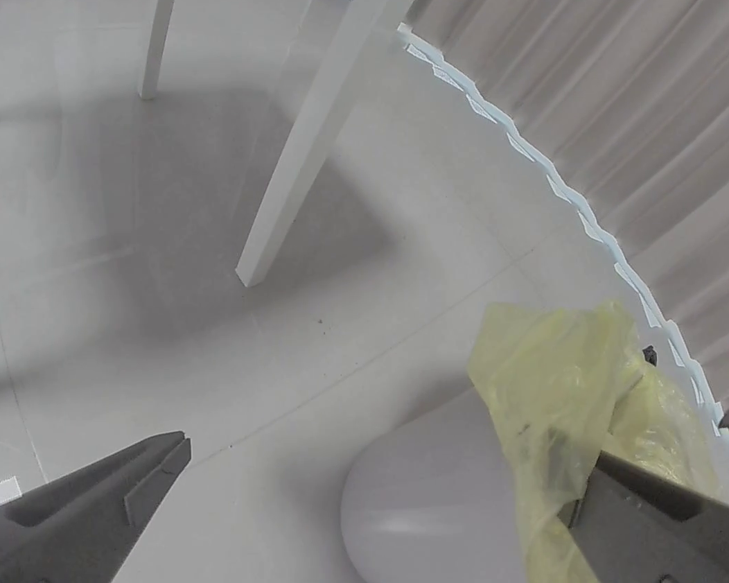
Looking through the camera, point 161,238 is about 37 centimeters away.
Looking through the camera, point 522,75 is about 115 centimeters away.
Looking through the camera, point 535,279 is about 73 centimeters away.
